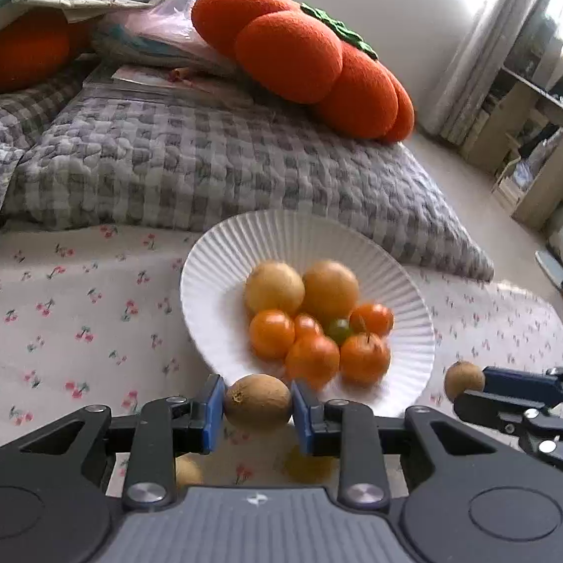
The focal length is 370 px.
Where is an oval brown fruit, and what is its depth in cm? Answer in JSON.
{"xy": [258, 401], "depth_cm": 13.9}
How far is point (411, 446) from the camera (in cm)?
8.4
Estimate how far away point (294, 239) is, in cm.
34.1
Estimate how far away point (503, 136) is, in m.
1.81
